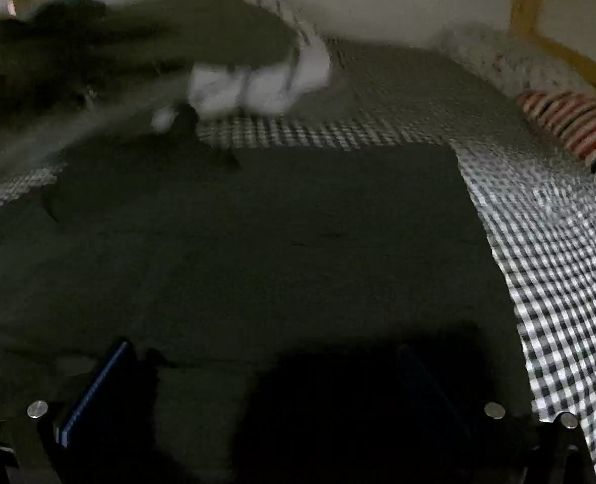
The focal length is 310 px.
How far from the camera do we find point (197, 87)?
14.12 inches

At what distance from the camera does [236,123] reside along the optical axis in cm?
37.7

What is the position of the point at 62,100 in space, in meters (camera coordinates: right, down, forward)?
(-0.316, -0.204, 0.307)

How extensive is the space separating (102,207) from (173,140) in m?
0.090

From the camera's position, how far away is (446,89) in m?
0.565

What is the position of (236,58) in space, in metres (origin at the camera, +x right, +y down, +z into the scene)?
(-0.074, -0.238, 0.348)

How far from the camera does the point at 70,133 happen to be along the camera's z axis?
321 millimetres

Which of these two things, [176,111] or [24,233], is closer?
[24,233]

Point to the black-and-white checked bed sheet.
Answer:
[571,296]

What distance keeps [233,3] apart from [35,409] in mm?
481

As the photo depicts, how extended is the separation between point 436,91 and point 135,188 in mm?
588

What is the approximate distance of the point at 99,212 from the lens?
19.5 cm

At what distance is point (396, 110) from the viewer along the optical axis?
1.421 ft

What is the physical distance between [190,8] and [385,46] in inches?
31.03

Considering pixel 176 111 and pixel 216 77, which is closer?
pixel 176 111

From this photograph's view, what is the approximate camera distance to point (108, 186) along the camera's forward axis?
210 millimetres

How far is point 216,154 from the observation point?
243mm

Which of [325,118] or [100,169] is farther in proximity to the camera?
[325,118]
